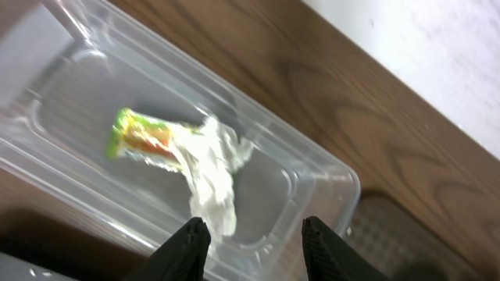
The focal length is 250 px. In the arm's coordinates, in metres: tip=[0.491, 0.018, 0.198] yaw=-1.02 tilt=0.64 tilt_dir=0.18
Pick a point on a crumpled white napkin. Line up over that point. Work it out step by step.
Crumpled white napkin: at (211, 176)
Where the gripper would land: (207, 196)
Offset right in the picture ≈ 0.003 m
Offset up in the picture ≈ 0.020 m
Picture right, in the arm's axes = (cos(yaw), sin(yaw)) = (cos(-1.02), sin(-1.02)) = (0.523, -0.852)
Picture up, in the arm's axes = (-sin(yaw), cos(yaw)) = (0.852, 0.523)
Move = offset right × picture right + offset up × picture up = 0.003 × (0.523, -0.852) + 0.020 × (0.852, 0.523) = (0.019, 0.008) m
Target = tip + move = (0.491, 0.018) + (0.019, 0.008) = (0.510, 0.026) m
Distance to move = √(0.019² + 0.008²) = 0.021 m
Lined up before moving (within 0.02 m)? 0.021 ≥ 0.02, so no
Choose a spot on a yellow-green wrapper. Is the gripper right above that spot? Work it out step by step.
Yellow-green wrapper: at (141, 140)
Where the gripper would land: (207, 196)
Offset right in the picture ≈ -0.067 m
Offset up in the picture ≈ 0.054 m
Picture right, in the arm's axes = (cos(yaw), sin(yaw)) = (cos(-1.02), sin(-1.02)) = (0.523, -0.852)
Picture up, in the arm's axes = (-sin(yaw), cos(yaw)) = (0.852, 0.523)
Move = offset right × picture right + offset up × picture up = -0.067 × (0.523, -0.852) + 0.054 × (0.852, 0.523) = (0.011, 0.085) m
Target = tip + move = (0.491, 0.018) + (0.011, 0.085) = (0.502, 0.103) m
Distance to move = √(0.011² + 0.085²) = 0.086 m
Lined up (within 0.02 m)? 0.086 ≥ 0.02, so no
